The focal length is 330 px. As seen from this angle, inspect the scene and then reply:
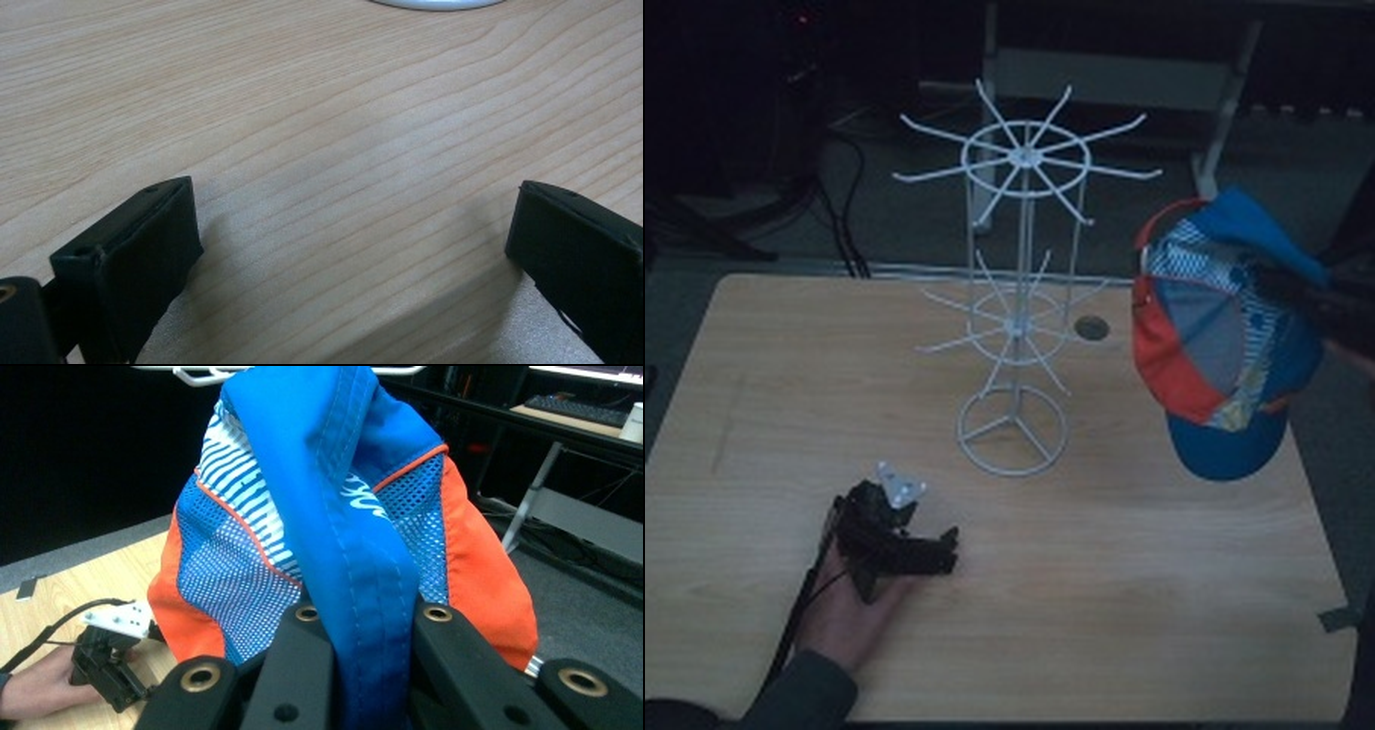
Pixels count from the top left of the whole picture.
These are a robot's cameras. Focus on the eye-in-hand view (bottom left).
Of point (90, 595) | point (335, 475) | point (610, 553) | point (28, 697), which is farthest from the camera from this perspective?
point (610, 553)

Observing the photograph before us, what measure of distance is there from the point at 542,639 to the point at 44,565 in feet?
6.565

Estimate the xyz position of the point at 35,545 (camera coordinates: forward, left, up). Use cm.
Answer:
(129.3, 112.8, 0.7)

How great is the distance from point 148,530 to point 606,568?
2.287 meters

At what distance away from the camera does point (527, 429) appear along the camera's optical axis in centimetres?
95.6

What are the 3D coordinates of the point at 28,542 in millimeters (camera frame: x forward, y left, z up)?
(1272, 1138, 19)

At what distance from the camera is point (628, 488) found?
1.549 metres

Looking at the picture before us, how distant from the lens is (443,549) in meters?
0.105

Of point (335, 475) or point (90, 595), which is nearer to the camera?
point (335, 475)

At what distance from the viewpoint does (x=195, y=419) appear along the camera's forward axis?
1.478 m

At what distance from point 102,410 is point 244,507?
1.459 m

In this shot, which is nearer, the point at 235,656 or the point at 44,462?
the point at 235,656

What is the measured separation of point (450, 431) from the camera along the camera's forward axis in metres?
1.997

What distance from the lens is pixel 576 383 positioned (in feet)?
4.588

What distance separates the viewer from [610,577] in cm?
165.0

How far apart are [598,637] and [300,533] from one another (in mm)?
1759

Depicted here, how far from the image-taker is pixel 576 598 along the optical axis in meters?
1.518

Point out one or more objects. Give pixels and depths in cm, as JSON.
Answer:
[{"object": "cap", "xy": [356, 617], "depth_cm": 6.9}]
